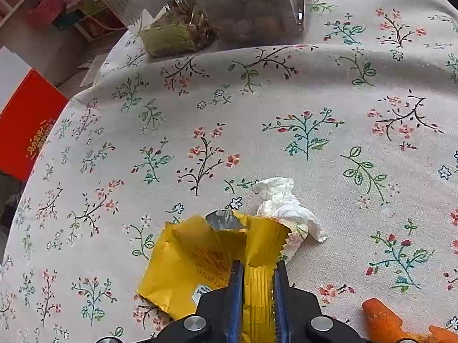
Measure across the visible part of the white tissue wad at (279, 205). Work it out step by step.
Actual size ≈ 4.3 cm
Edges: (263, 180), (303, 242)
Size in the image = sqrt((303 - 263)^2 + (242 - 180)^2) = 74 px
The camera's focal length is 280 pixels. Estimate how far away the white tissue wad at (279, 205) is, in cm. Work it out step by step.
Distance = focal length * actual size / size in the image = 280 * 4.3 / 74 = 16.3 cm
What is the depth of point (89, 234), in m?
0.220
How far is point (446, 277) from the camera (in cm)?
13.5
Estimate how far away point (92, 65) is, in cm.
88.7
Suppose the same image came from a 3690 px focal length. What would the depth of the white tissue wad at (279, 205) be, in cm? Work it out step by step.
Distance = focal length * actual size / size in the image = 3690 * 4.3 / 74 = 214.4 cm
